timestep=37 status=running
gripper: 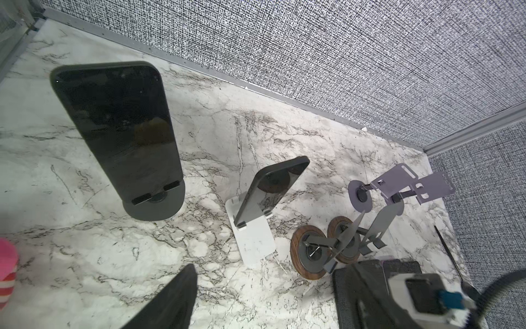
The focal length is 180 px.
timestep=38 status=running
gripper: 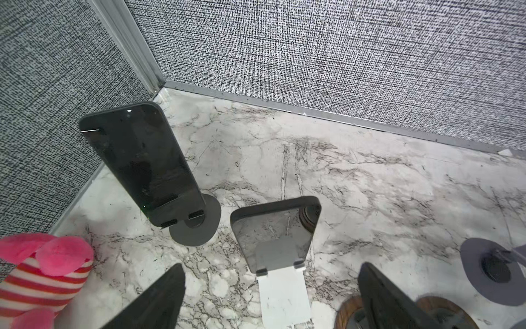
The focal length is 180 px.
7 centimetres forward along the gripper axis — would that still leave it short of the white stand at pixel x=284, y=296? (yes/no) Yes.
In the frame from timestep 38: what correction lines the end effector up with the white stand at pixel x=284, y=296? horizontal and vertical The move is 2.1 centimetres right and 17.3 centimetres down.
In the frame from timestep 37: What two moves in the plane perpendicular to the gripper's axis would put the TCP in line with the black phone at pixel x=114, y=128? Just 13.9 centimetres left and 4.4 centimetres up.
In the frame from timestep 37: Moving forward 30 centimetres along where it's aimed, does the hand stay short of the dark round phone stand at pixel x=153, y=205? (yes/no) No.
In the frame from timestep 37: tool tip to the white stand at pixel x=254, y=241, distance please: Approximately 23.9 centimetres.
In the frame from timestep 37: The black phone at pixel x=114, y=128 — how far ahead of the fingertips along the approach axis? That'd be 10.3 centimetres.
